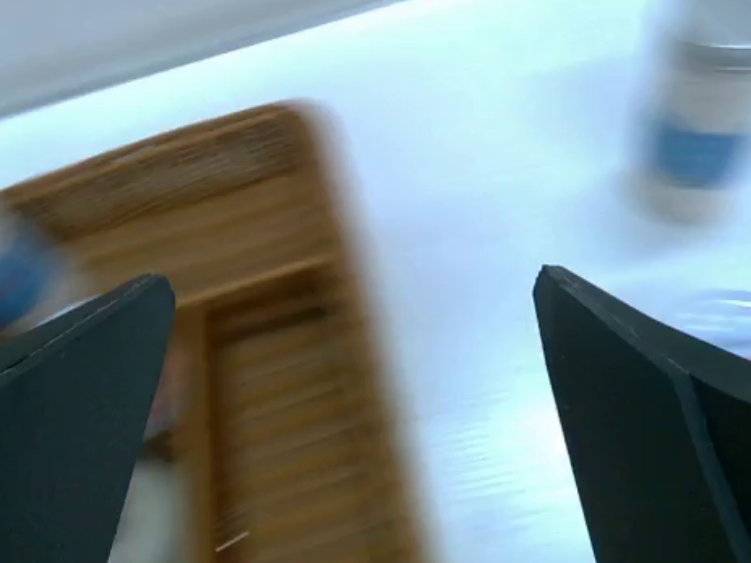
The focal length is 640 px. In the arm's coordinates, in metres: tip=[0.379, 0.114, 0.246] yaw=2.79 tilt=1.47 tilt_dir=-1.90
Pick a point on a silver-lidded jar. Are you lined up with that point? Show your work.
Silver-lidded jar: at (735, 30)
Where the gripper would land if lowered vertically: (464, 477)
Error right in the image ≈ 0.146 m
Error up in the image ≈ 0.143 m
Image right, in the arm's axes = (cos(yaw), sin(yaw)) = (cos(2.79), sin(2.79)) = (-0.939, 0.344)
Image up, in the arm's axes = (-sin(yaw), cos(yaw)) = (-0.344, -0.939)
Move = error right × image right + error up × image up = 0.146 × (-0.939, 0.344) + 0.143 × (-0.344, -0.939) = (-0.186, -0.084) m
Goal = tip + move = (0.379, 0.114) + (-0.186, -0.084) = (0.193, 0.030) m
Length of the move = √((-0.186)² + (-0.084)²) = 0.204 m
Lined up (within 0.02 m)? 0.204 ≥ 0.02, so no
